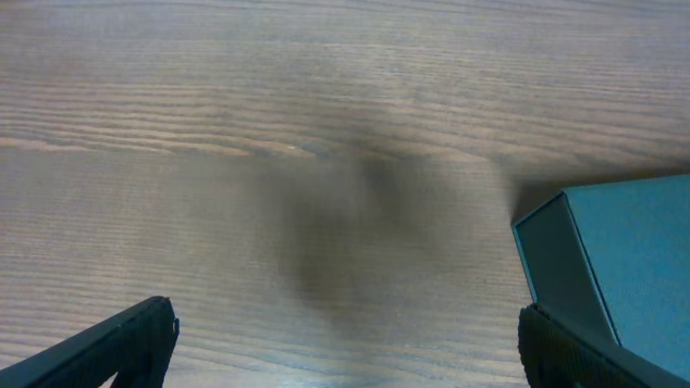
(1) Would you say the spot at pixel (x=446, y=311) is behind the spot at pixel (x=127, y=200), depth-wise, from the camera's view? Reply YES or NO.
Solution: NO
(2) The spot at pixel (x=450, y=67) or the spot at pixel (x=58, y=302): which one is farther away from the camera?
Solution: spot at pixel (x=450, y=67)
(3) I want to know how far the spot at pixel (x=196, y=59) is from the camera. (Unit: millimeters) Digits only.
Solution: 385
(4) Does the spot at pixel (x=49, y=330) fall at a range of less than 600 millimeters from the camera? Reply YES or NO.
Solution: YES
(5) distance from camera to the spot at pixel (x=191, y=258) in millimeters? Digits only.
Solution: 298
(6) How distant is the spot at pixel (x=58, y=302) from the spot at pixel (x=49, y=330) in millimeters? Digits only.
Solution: 21
